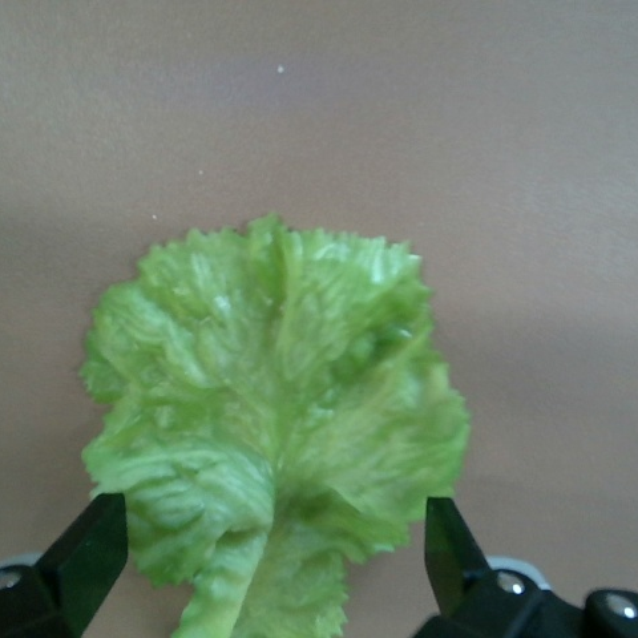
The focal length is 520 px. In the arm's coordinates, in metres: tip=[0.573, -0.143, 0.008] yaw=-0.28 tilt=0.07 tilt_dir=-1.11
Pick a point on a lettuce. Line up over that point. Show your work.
Lettuce: pixel (271, 427)
Where the gripper would land: (280, 508)
Offset right in the image ≈ -0.001 m
Offset up in the image ≈ 0.027 m
Image right, in the arm's axes = (cos(yaw), sin(yaw)) = (cos(-0.28), sin(-0.28)) = (0.961, -0.276)
Image up, in the arm's axes = (-sin(yaw), cos(yaw)) = (0.276, 0.961)
Move = offset right × image right + offset up × image up = -0.001 × (0.961, -0.276) + 0.027 × (0.276, 0.961) = (0.006, 0.026) m
New position = tip + move = (0.573, -0.143) + (0.006, 0.026) = (0.579, -0.117) m
Distance to move = √(0.006² + 0.026²) = 0.027 m
Lined up already (within 0.02 m)? 0.027 ≥ 0.02, so no
